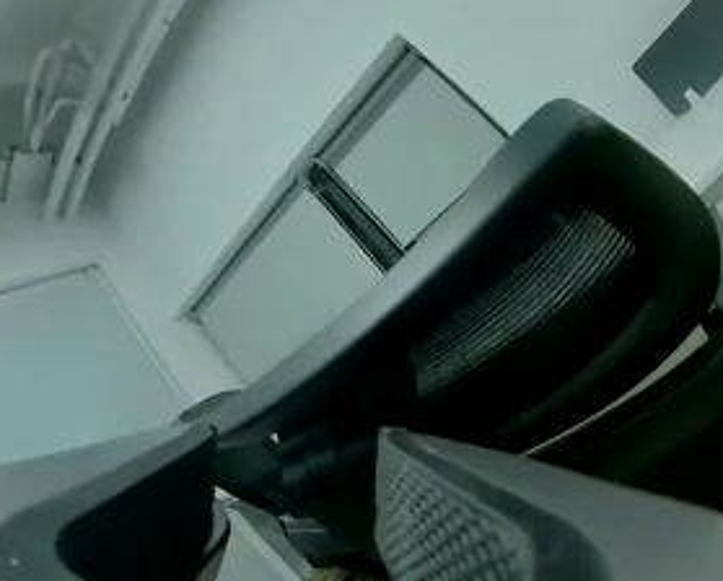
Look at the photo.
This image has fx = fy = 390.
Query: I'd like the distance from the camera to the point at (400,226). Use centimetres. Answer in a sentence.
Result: Relative to the camera, the point at (400,226) sits at a depth of 188.1cm.
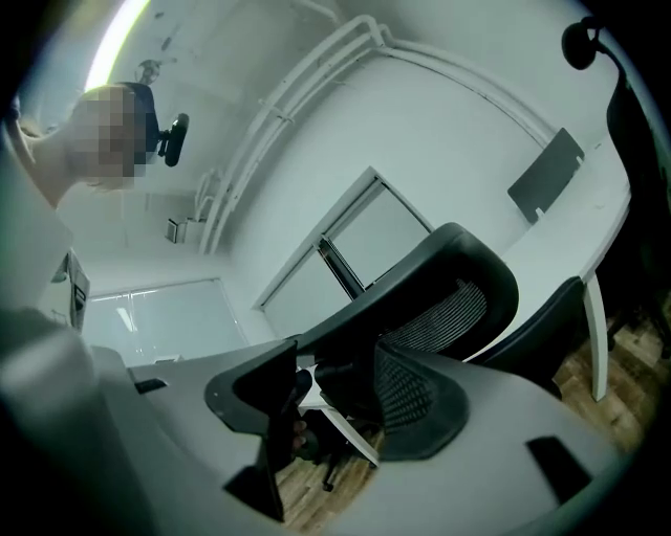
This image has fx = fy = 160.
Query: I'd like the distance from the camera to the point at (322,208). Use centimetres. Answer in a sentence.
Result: Relative to the camera, the point at (322,208) sits at a depth of 128.2cm.
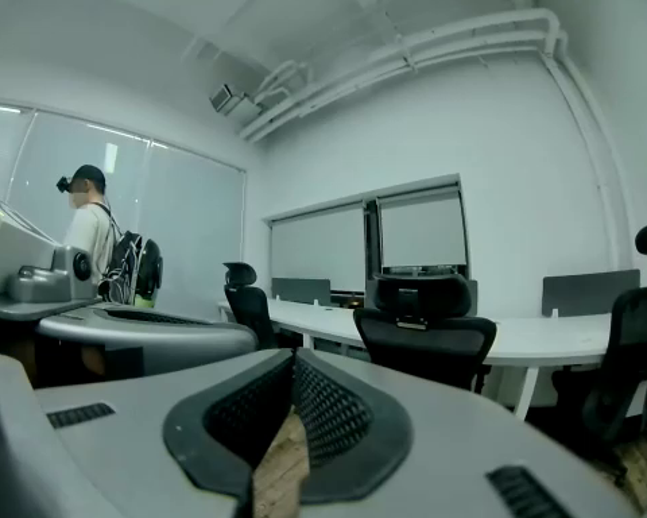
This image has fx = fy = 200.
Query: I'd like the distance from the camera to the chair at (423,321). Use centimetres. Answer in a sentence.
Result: Relative to the camera, the chair at (423,321) sits at a depth of 59.9cm.
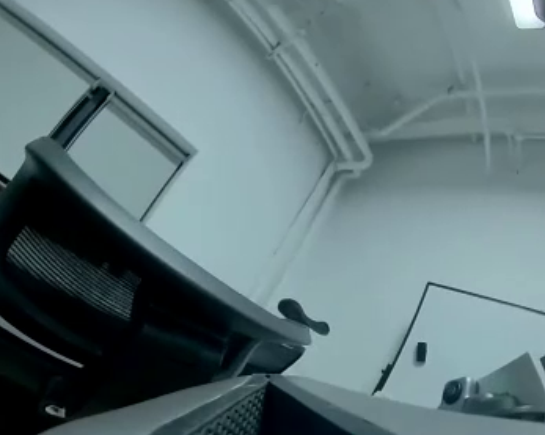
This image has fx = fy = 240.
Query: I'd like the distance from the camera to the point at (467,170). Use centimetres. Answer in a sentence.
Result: Relative to the camera, the point at (467,170) sits at a depth of 185.7cm.
